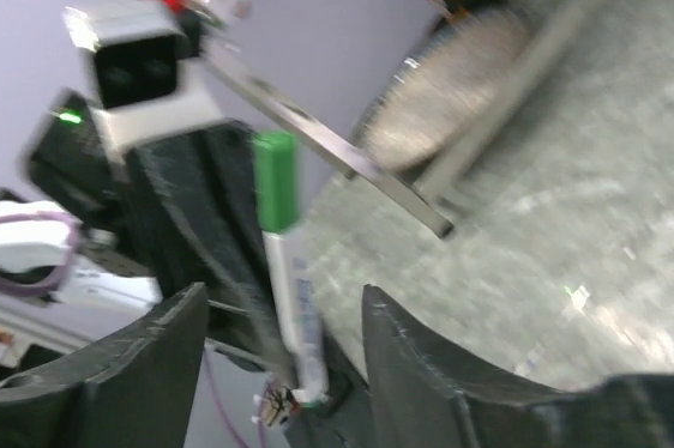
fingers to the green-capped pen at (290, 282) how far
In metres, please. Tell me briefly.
About 0.014 metres from the green-capped pen at (290, 282).
